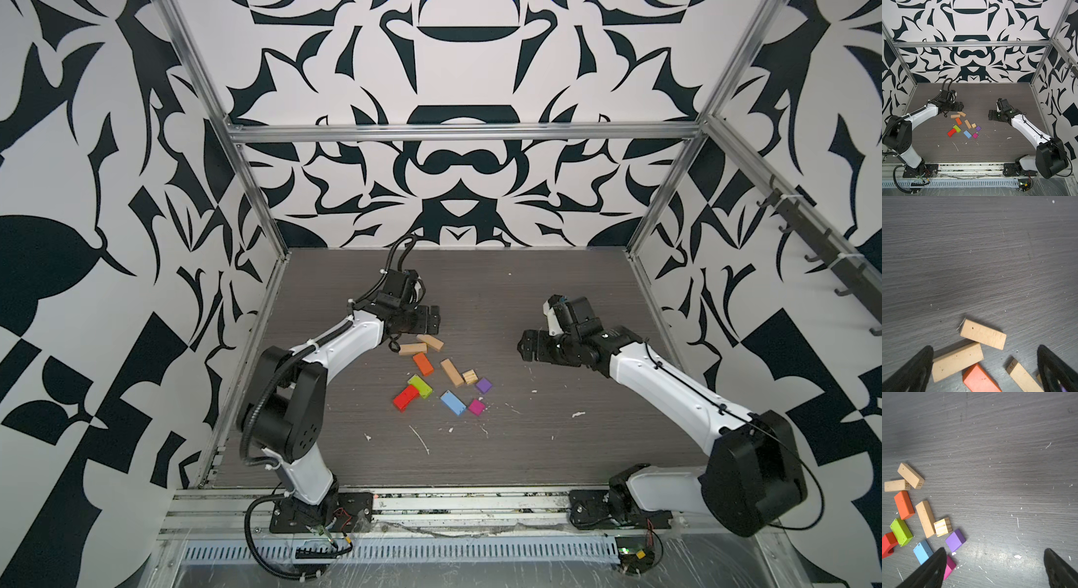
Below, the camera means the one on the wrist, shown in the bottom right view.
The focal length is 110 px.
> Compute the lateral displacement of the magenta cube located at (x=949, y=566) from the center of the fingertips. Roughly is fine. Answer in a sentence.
The sideways correction needed to align the end effector with the magenta cube located at (x=949, y=566) is 9 centimetres left.
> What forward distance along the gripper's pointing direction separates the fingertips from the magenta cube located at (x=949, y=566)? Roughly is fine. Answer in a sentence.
The fingertips would come level with the magenta cube located at (x=949, y=566) after a forward move of 7 centimetres.
